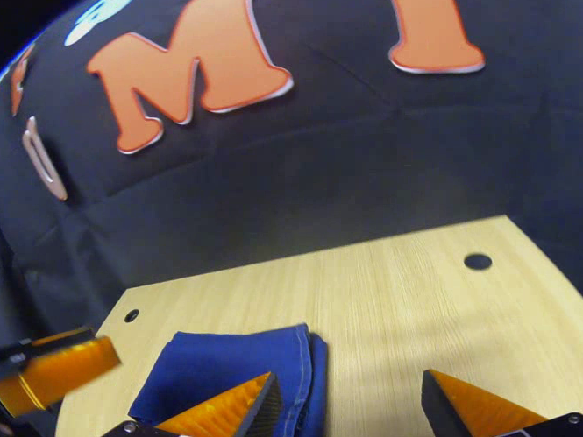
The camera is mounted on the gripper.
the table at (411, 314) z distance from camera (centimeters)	37.8
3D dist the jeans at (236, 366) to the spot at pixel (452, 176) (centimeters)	54.9
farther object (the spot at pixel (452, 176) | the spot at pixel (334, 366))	spot at pixel (452, 176)
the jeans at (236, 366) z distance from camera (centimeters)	36.1
